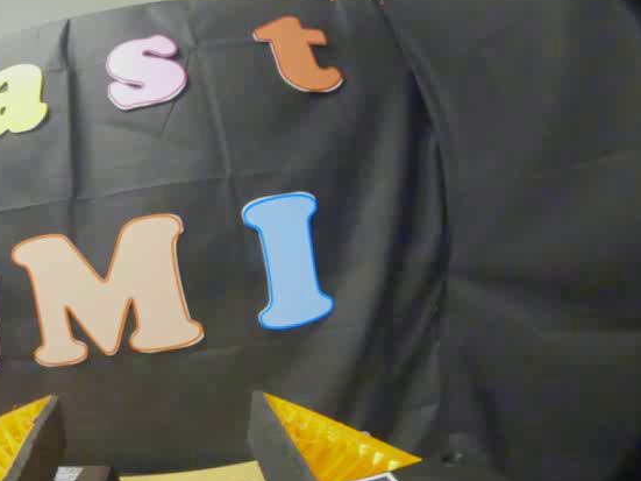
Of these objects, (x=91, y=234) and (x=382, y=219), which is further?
(x=382, y=219)

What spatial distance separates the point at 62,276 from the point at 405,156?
0.81m

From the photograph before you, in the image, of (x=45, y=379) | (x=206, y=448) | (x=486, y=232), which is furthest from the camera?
(x=486, y=232)

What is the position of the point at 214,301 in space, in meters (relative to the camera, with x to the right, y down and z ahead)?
(-0.199, 0.134, 0.701)

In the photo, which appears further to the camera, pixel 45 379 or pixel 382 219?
pixel 382 219

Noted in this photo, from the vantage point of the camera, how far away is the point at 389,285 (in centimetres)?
82.3

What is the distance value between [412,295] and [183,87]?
729 mm

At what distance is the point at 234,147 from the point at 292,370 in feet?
1.76

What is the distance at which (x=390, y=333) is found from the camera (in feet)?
2.71

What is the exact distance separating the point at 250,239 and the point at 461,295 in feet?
1.68

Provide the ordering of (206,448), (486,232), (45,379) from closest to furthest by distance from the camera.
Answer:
(45,379) < (206,448) < (486,232)

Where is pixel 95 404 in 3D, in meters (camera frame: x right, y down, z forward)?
(-0.417, 0.389, 0.600)

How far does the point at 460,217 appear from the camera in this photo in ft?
2.83

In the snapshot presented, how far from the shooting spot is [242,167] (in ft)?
2.47

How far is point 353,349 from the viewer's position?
0.78 m

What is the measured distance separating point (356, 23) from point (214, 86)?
519 mm

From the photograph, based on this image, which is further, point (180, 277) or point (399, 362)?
point (399, 362)

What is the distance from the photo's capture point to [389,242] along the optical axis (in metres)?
0.82

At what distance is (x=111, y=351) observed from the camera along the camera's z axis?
2.039ft

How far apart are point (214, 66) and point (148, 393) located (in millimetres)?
829

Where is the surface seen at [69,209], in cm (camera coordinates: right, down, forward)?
(-48.7, -7.7, 62.9)

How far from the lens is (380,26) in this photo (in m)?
0.97

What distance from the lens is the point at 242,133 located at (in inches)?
30.13
